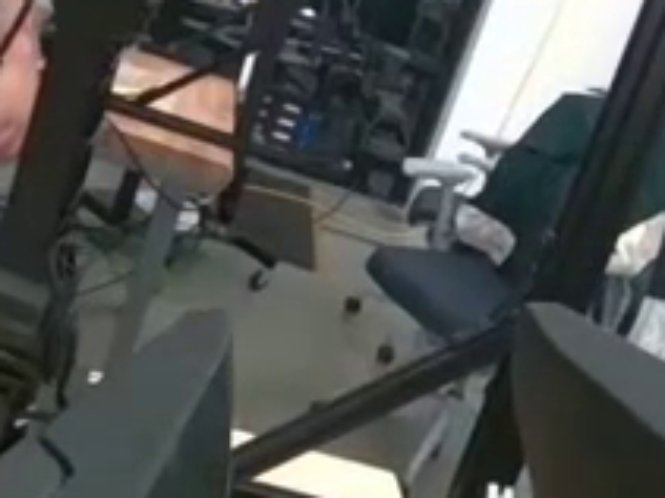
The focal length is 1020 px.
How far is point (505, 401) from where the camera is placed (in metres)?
0.75

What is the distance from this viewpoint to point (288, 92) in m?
2.90

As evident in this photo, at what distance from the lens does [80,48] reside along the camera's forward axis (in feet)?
2.01

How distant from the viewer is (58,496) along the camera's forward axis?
0.07 metres

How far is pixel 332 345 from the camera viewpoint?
11.459ft

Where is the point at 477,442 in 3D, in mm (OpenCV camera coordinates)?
(106, 141, 768)

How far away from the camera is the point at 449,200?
128.11 inches

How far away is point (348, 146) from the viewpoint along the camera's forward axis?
2577 mm

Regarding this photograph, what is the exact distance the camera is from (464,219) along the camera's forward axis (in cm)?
311.5

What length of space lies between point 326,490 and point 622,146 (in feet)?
1.25

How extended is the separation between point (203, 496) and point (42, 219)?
0.61 meters

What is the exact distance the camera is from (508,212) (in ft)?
9.98

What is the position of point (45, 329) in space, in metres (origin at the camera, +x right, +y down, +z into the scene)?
(-0.196, 0.054, 0.695)

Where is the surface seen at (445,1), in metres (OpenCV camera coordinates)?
(0.529, -1.165, 4.756)
